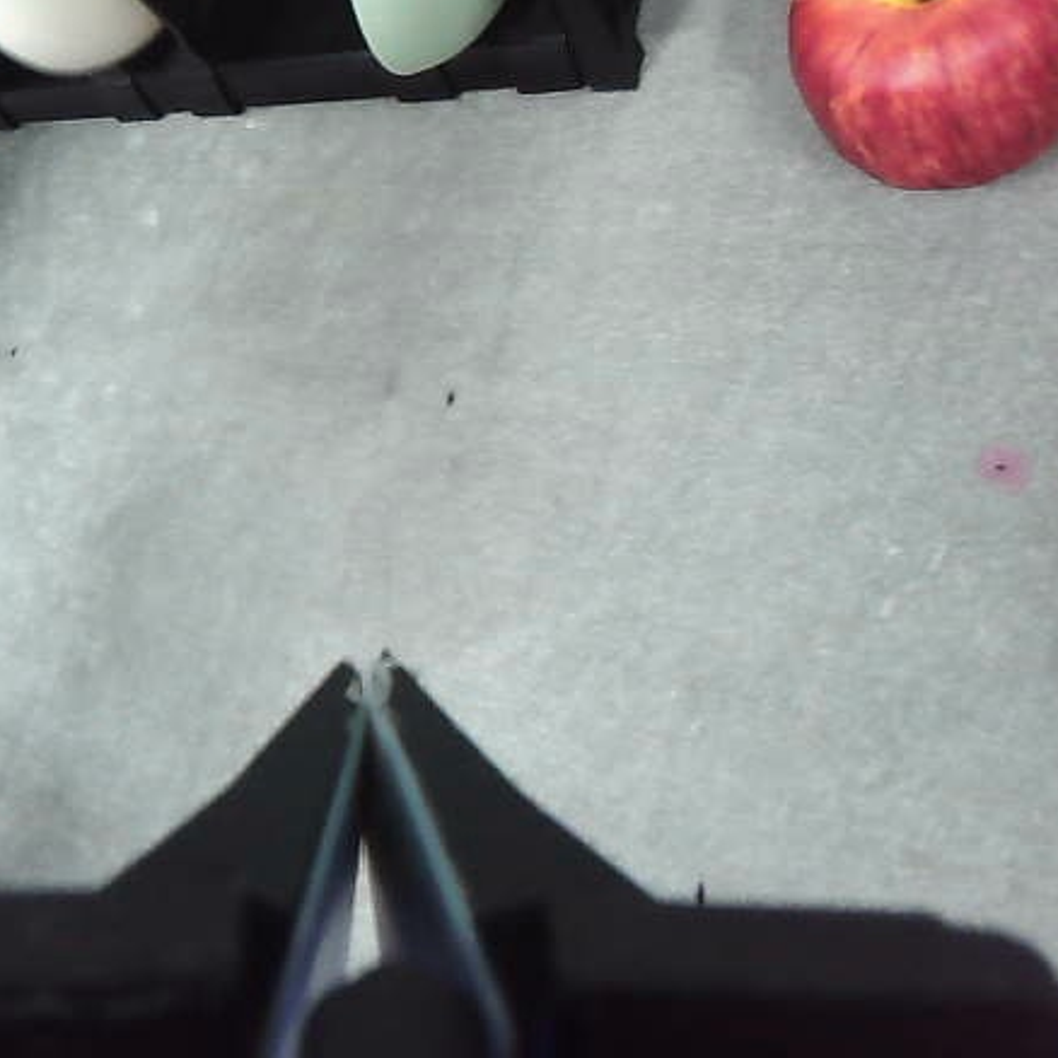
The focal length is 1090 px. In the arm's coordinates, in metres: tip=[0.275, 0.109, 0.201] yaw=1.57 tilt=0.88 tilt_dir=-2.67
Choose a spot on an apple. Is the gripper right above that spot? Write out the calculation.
Apple: pixel (950, 18)
Going straight down, the gripper lands at: (718, 812)
Offset right in the picture ~ 0.086 m
Offset up in the picture ~ 0.167 m
Picture right, in the arm's axes = (cos(yaw), sin(yaw)) = (cos(1.57), sin(1.57)) = (0.001, 1.000)
Picture up, in the arm's axes = (-sin(yaw), cos(yaw)) = (-1.000, 0.001)
Move = offset right * picture right + offset up * picture up = 0.086 * (0.001, 1.000) + 0.167 * (-1.000, 0.001) = (-0.167, 0.086) m
New position = tip + move = (0.275, 0.109) + (-0.167, 0.086) = (0.108, 0.195) m
Length of the move = sqrt((-0.167)**2 + 0.086**2) = 0.188 m
Lined up (within 0.02 m)? 0.188 >= 0.02, so no
